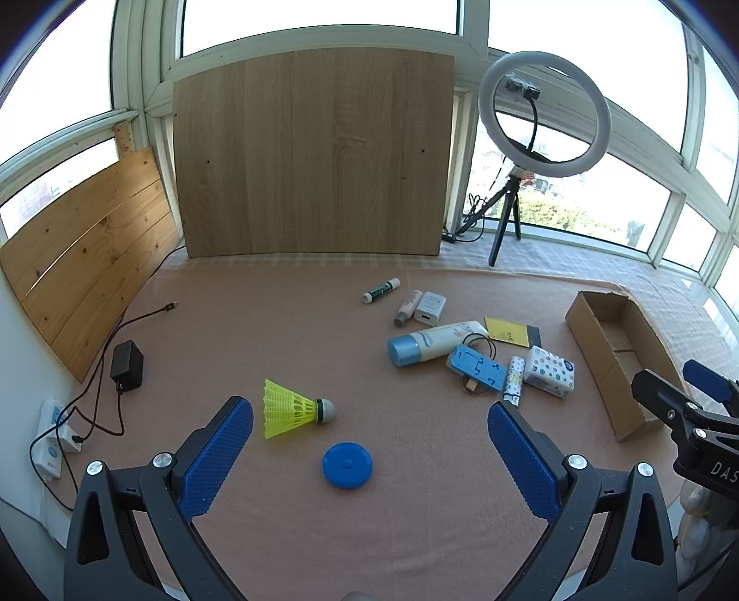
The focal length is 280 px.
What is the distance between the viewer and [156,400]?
0.29 meters

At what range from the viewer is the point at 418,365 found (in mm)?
363

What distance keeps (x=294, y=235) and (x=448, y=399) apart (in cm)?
41.2

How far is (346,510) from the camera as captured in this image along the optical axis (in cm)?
23.1

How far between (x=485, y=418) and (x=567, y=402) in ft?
0.45

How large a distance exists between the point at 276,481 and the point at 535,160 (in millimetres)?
655

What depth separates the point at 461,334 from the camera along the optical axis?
14.50 inches

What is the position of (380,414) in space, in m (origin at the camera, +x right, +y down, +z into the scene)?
(0.011, 0.113, 0.312)

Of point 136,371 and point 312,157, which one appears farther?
point 312,157

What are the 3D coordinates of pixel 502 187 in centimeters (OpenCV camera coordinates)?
(28.4, -27.7, 52.5)

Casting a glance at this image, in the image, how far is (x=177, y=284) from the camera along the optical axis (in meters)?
0.47

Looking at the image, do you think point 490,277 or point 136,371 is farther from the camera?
point 490,277

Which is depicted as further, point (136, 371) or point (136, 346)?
point (136, 346)

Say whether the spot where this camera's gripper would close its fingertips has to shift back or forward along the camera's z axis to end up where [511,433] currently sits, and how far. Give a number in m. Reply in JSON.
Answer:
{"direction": "back", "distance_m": 0.044}

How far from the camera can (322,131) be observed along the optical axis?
0.42m

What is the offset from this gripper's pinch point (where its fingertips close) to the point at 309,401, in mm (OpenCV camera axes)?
(-67, 58, 162)

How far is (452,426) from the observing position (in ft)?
0.98

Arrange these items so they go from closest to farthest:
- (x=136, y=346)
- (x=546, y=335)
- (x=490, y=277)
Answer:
1. (x=136, y=346)
2. (x=546, y=335)
3. (x=490, y=277)

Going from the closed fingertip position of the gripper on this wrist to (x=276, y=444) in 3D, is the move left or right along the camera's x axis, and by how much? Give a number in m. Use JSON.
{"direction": "left", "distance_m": 0.103}

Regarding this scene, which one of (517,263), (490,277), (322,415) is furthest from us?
(517,263)

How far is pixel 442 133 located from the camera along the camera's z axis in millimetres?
427

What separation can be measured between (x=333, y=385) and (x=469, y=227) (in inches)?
19.00

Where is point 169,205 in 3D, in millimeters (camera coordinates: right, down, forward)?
(-503, -276, 539)

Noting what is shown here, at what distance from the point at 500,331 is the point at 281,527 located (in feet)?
1.30

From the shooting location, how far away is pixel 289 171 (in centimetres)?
46.1

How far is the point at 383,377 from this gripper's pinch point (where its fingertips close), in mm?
224

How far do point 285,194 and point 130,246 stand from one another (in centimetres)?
35.5
